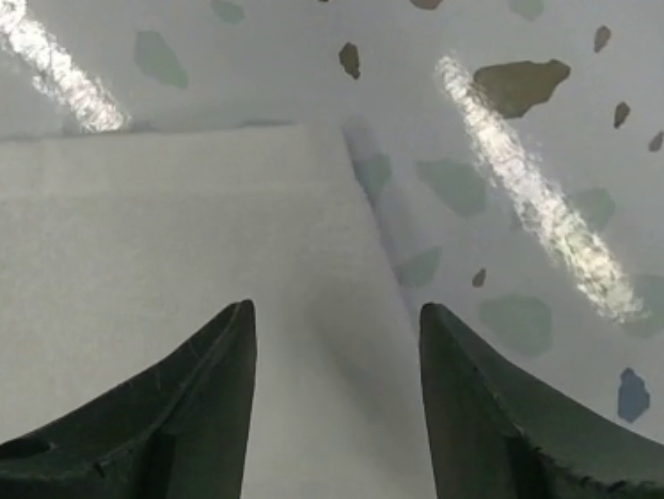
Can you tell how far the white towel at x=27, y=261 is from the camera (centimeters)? 19.4 cm
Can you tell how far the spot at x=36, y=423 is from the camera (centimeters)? 20.7 cm
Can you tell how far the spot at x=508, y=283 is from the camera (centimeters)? 18.7 cm
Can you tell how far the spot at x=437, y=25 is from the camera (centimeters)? 17.1 cm
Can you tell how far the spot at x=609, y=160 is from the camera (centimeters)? 17.7 cm
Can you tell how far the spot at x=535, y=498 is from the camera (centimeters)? 6.3 cm
